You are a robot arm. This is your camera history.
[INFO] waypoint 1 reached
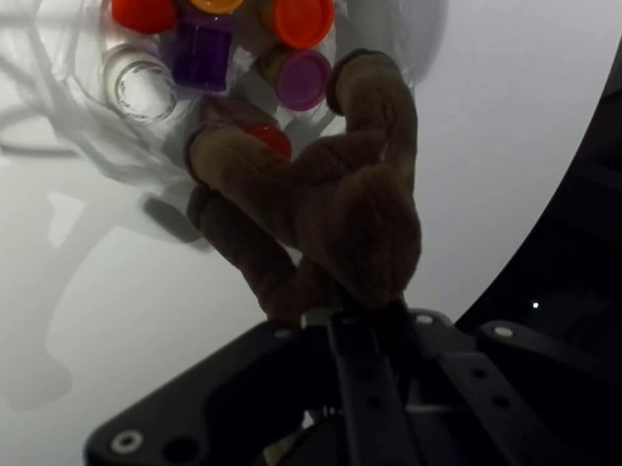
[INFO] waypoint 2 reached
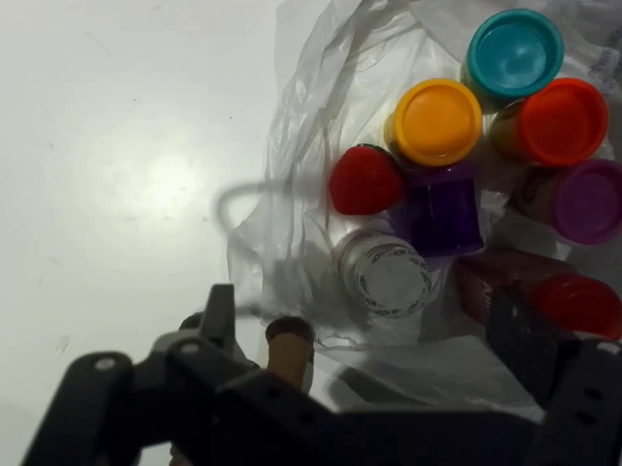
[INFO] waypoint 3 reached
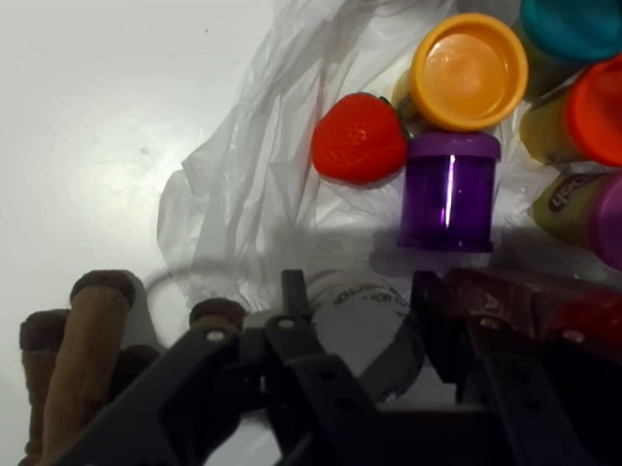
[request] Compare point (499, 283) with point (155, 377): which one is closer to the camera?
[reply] point (155, 377)
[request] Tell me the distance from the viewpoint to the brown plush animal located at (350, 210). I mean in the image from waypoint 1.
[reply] roughly 130 mm
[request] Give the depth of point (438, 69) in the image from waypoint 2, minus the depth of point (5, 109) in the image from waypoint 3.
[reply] 89 mm
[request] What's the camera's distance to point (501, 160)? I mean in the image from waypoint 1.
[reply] roughly 634 mm
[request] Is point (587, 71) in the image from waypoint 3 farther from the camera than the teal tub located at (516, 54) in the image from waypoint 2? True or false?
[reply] false
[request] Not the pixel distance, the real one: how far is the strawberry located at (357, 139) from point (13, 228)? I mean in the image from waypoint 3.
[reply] roughly 188 mm
